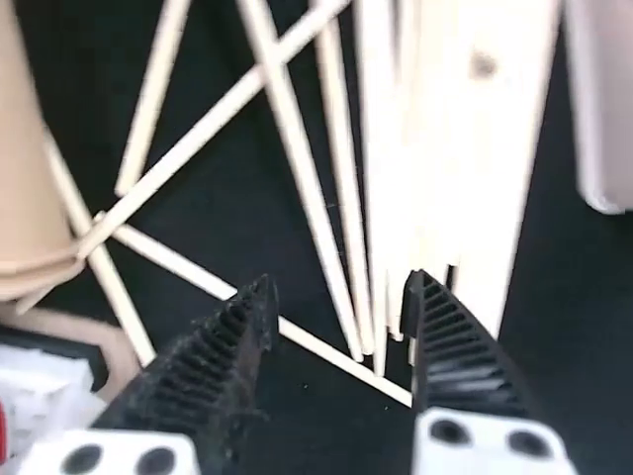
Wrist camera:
Say which is nearer to the lens: point column 612, row 51 or point column 594, row 306.
point column 612, row 51

Which sits further from the lens, point column 587, row 222 or point column 439, row 135?
point column 587, row 222

Is point column 528, row 219 at less than 410 millimetres from the camera? Return a boolean.
true

Measure point column 594, row 306 to point column 612, row 51, straight line. [millimeters] Digits only.
120

Along the viewing direction, how far away is point column 591, row 201 (millimeters)? Digits only.
204

what is distance of point column 322, row 331 to the camera
[millimeters] Digits only.
187

